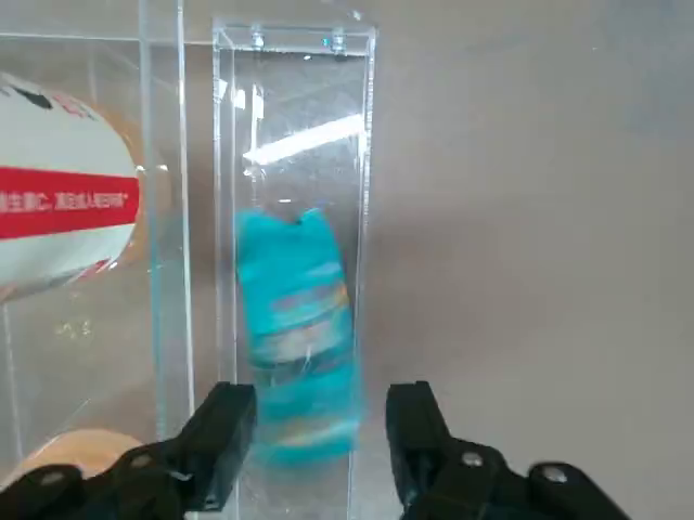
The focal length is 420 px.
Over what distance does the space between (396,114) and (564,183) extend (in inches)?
4.11

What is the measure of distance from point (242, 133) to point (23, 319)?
16.5cm

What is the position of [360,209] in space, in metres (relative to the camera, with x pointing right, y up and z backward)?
(0.006, 0.031, -0.237)

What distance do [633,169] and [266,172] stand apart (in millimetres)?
210

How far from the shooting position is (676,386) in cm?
26.3

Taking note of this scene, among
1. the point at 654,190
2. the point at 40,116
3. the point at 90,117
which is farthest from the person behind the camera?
the point at 654,190

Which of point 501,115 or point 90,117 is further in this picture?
point 501,115

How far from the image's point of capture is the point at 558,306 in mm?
251

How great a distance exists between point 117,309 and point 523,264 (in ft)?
0.778

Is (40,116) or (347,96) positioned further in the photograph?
(347,96)

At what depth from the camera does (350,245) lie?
0.787ft

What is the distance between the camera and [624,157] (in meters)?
0.238

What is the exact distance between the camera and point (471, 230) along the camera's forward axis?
0.241 m

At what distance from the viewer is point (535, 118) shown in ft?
0.762

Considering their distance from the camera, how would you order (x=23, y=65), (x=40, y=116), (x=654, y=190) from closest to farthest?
(x=40, y=116) → (x=23, y=65) → (x=654, y=190)

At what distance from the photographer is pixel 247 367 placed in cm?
24.9

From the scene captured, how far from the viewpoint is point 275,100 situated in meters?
0.225

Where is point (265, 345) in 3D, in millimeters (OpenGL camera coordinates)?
(-39, -37, -193)

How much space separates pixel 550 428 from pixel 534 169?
0.163 metres

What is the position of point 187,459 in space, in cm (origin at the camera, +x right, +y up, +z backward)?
(-3.8, -4.6, -9.8)

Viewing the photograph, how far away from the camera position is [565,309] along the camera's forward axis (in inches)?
9.91

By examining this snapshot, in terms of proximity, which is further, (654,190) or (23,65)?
(654,190)

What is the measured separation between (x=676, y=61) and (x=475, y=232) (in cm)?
14.3
